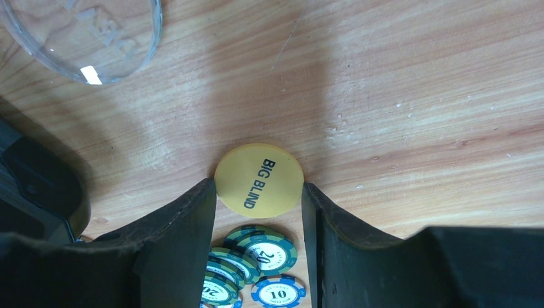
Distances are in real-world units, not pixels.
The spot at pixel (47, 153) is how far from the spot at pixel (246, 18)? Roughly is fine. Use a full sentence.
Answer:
The segment joining the spot at pixel (246, 18) and the spot at pixel (47, 153) has a length of 4 inches.
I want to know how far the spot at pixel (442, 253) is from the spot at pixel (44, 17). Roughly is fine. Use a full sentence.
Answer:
The direct distance between the spot at pixel (442, 253) and the spot at pixel (44, 17) works out to 6 inches.
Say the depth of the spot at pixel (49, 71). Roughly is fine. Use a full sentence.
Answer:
From where the picture was taken, the spot at pixel (49, 71) is about 5 inches away.
